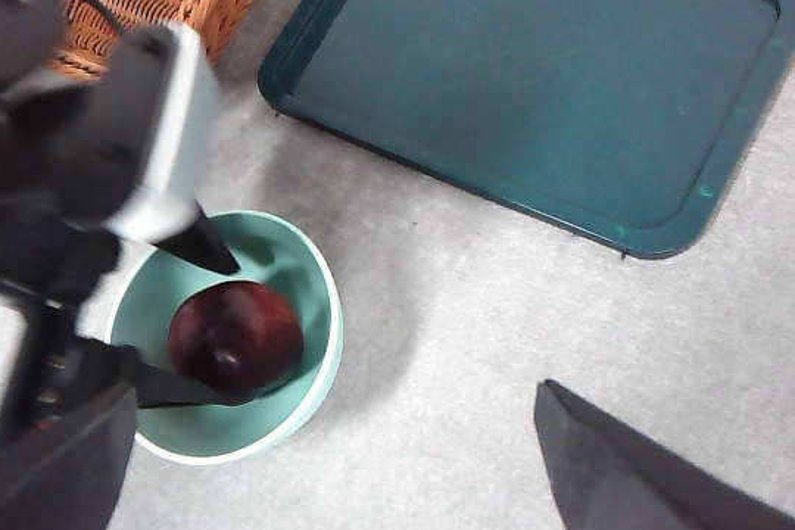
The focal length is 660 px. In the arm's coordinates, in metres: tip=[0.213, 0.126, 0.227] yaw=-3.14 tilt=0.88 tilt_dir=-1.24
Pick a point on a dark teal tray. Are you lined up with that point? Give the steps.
Dark teal tray: pixel (545, 69)
Spot straight below the gripper: (498, 500)
Offset right in the image ≈ 0.047 m
Offset up in the image ≈ 0.215 m
Image right, in the arm's axes = (cos(yaw), sin(yaw)) = (cos(-3.14), sin(-3.14)) = (-1.000, -0.002)
Image up, in the arm's axes = (-sin(yaw), cos(yaw)) = (0.002, -1.000)
Move = offset right * image right + offset up * image up = 0.047 * (-1.000, -0.002) + 0.215 * (0.002, -1.000) = (-0.047, -0.215) m
Target = tip + move = (0.213, 0.126) + (-0.047, -0.215) = (0.166, -0.089) m
Length of the move = sqrt((-0.047)^2 + (-0.215)^2) = 0.220 m
Lined up (within 0.02 m)? 0.220 >= 0.02, so no
